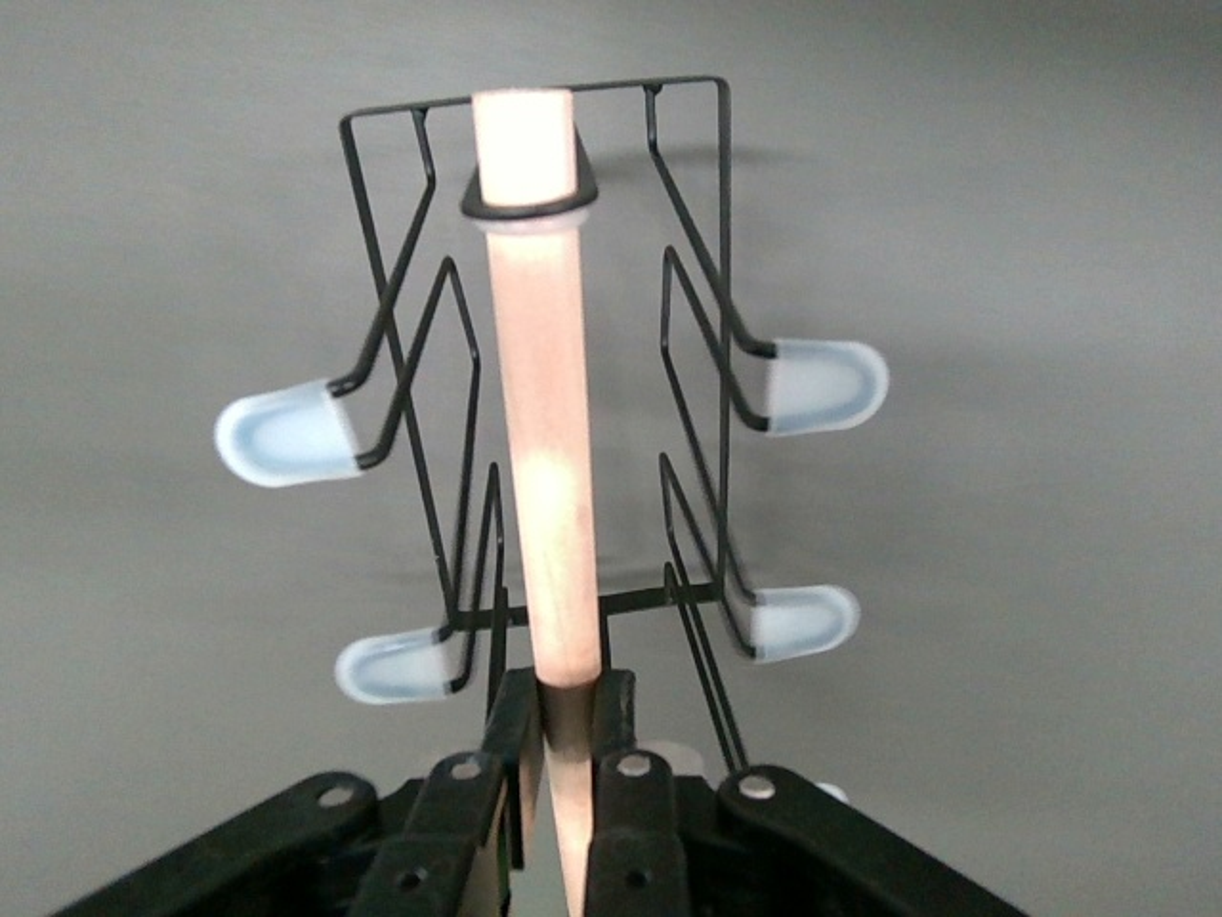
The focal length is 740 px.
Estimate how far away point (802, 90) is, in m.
0.344
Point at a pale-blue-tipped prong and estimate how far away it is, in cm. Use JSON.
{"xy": [281, 438], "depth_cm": 12.7}
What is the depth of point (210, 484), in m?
0.409
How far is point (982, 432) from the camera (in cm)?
39.8
